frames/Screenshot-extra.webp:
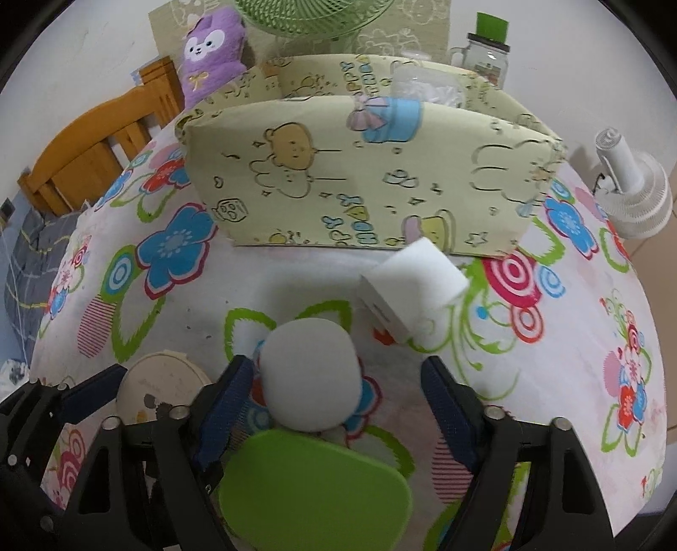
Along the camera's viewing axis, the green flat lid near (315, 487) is 9.5 centimeters out.
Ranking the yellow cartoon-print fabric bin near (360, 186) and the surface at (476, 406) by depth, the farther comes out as the yellow cartoon-print fabric bin near (360, 186).
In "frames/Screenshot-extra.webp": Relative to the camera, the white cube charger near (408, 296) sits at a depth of 12.3 centimeters.
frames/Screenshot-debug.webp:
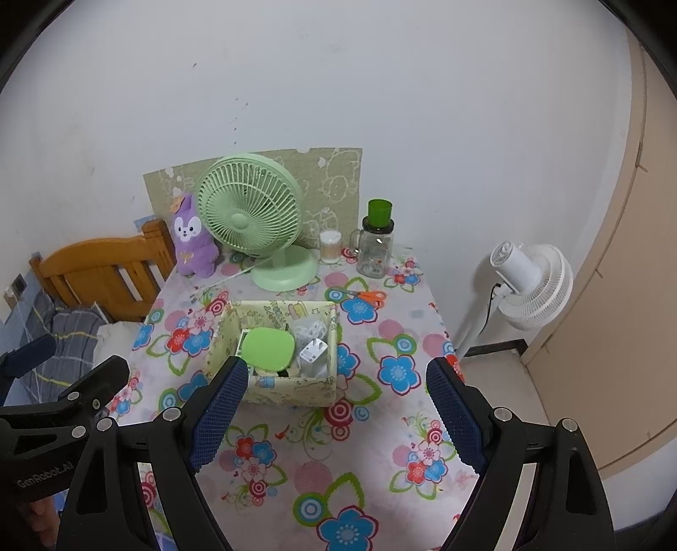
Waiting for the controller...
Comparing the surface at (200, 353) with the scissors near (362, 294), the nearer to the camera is the surface at (200, 353).
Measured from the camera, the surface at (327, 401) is 37.9 centimeters away.
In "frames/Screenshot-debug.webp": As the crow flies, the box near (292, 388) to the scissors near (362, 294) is 30.8 centimeters.
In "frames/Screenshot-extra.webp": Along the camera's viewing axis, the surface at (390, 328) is 13.6 centimeters out.
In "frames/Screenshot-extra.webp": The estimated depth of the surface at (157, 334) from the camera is 14.4 centimeters.
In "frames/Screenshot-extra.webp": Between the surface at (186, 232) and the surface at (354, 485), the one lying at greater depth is the surface at (186, 232).
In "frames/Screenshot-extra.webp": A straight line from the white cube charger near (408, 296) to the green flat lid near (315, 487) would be 10.2 centimeters long.
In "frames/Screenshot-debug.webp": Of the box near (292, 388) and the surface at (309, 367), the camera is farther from the surface at (309, 367).
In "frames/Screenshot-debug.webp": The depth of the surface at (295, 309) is 45.2 centimeters.
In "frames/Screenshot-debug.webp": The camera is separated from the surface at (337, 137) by 53.6 centimeters.
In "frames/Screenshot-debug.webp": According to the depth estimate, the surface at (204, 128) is 47.9 centimeters from the camera.
